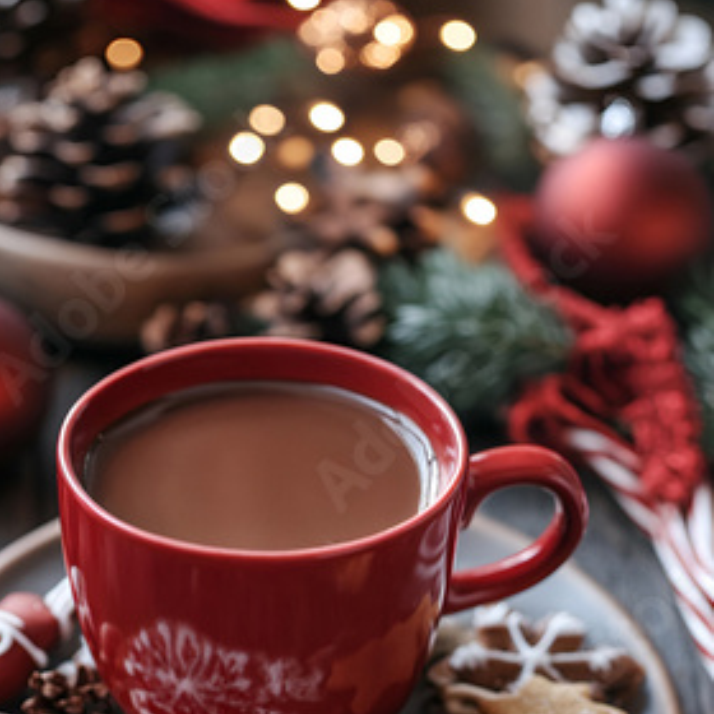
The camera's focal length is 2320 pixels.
Based on this photo, what's the distance between the pine cone at pixel 98,161 and the red ceramic mug at pixel 289,605 (centimeters)? Round it.
Just about 30 cm.
Based on this photo, what's the distance between the point at 508,238 and the point at 465,164 (centimeters)? Round it.
Just about 9 cm.
Based on this photo, what's the distance between the point at 187,646 and the point at 702,228 (centimeters)? Round it.
Just about 32 cm.
Between the red ceramic mug at pixel 289,605 and the pine cone at pixel 98,161, which is nearer the lens?
The red ceramic mug, it seems.
How far does the camera sit from the point at 187,646 (centimeters)? Round it.
It's roughly 63 cm from the lens.
What's the camera's distance to the point at 702,228 (centimeters)? Round it.
About 86 cm from the camera.
Distance of the point at 508,238 from the lens (centimeters)? Round it.
About 87 cm.
